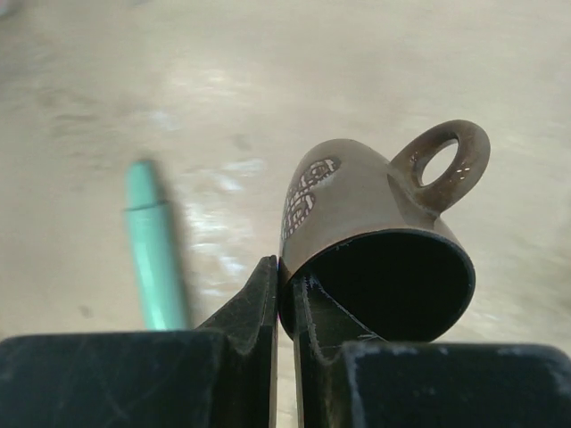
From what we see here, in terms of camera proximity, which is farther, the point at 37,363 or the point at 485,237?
the point at 485,237

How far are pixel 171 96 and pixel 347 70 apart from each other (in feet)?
0.44

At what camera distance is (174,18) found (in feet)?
0.92

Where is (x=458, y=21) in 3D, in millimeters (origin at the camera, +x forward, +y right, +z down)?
(246, 110, -123)

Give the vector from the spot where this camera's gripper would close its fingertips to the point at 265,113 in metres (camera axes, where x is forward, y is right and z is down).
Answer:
(0.139, -0.015, -0.102)

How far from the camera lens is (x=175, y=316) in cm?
33.7

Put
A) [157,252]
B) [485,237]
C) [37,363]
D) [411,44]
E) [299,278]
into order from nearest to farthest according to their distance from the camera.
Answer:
[37,363], [299,278], [411,44], [485,237], [157,252]

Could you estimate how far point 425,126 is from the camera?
0.27 metres

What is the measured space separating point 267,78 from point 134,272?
0.685 feet

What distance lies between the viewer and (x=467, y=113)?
0.26m

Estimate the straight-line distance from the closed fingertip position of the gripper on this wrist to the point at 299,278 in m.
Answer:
0.04

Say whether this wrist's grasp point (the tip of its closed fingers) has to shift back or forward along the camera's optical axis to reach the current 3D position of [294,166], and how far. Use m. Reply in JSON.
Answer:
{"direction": "forward", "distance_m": 0.146}

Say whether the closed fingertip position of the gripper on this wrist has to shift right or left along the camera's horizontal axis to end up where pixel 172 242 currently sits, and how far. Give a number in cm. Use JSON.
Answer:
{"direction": "left", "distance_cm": 9.4}

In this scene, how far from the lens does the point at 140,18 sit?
0.28m

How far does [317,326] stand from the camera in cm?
8.1

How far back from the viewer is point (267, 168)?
299 mm

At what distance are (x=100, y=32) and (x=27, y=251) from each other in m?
0.22

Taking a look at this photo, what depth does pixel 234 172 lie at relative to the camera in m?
0.31

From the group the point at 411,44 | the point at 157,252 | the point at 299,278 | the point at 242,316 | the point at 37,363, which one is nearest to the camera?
the point at 37,363

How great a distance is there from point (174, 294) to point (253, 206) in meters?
0.10

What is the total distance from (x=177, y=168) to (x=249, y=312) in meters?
0.24

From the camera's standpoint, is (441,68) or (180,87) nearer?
(441,68)

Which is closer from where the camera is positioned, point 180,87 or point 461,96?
point 461,96

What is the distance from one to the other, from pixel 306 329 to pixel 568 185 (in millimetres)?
265

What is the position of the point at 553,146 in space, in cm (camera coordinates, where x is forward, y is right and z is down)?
(25.6, 18.0, -4.5)

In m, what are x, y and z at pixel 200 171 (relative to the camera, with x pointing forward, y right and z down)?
(0.311, -0.068, -0.034)

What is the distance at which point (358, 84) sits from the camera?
0.27m
